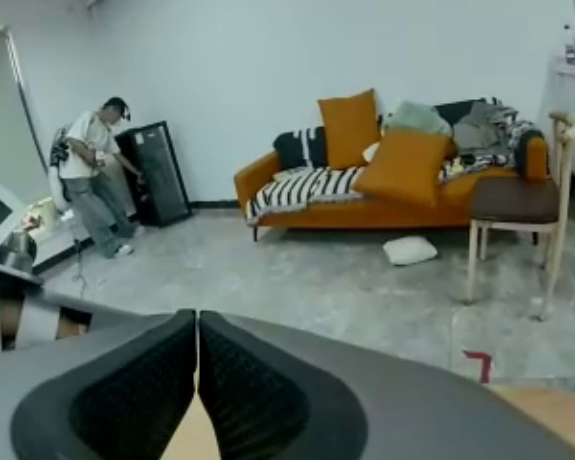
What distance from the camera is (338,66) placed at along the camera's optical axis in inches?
72.75

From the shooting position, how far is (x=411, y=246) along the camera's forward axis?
1.571 m

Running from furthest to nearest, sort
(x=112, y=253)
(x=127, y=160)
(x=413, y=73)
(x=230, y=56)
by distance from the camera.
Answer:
(x=127, y=160) → (x=112, y=253) → (x=230, y=56) → (x=413, y=73)

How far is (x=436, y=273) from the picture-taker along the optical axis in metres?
1.437

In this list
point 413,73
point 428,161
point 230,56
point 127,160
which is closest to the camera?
point 428,161

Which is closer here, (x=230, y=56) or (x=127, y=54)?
(x=230, y=56)

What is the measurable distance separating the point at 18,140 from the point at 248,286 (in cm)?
262.8

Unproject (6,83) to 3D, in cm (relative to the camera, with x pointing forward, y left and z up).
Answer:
(167.0, 266.3, 136.0)

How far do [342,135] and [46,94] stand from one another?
2.807 m

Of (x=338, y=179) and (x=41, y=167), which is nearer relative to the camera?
(x=338, y=179)

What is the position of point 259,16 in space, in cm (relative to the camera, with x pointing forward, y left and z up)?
(181.9, 12.1, 159.4)

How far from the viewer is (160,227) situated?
2.755 metres

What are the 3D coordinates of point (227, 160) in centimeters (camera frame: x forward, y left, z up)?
(255.1, 53.6, 63.6)

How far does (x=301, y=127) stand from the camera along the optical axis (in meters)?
2.160

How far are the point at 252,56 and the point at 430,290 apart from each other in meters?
1.957

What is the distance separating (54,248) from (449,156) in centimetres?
331.1

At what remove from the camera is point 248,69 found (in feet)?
6.786

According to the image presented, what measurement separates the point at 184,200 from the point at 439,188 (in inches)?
90.15

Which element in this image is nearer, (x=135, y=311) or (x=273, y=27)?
(x=135, y=311)

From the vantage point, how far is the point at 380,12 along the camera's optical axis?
1.580 m

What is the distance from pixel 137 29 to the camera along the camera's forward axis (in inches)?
85.26

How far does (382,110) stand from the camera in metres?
1.904

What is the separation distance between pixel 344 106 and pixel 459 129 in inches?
28.76
